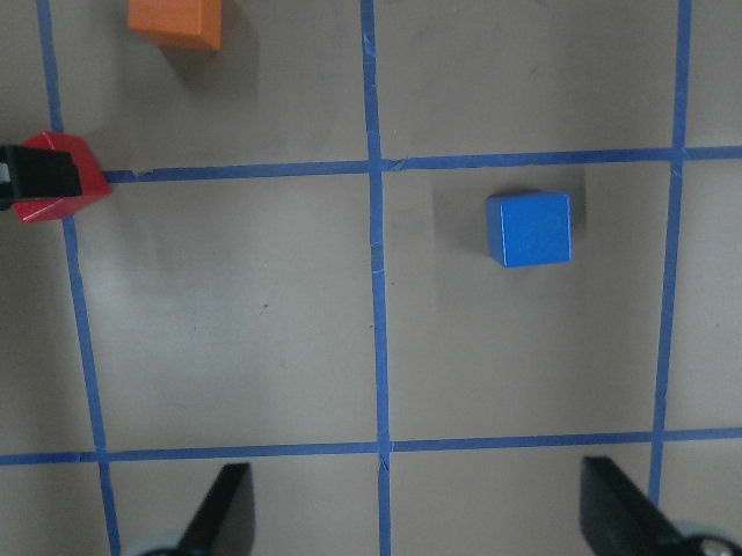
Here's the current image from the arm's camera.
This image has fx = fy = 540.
Query: Measuring sideways from the blue block seen at (529,231), which edge of the frame, right or left, could a ruler reach in the shortest distance?
Result: right
Query: If the red block seen at (52,209) should be pushed toward the blue block seen at (529,231), do the fingers go on its right or left side in the camera image?
Result: left
Query: To close the sideways distance to the red block seen at (52,209), should the arm shift left or right as seen by the wrist camera?
Result: left
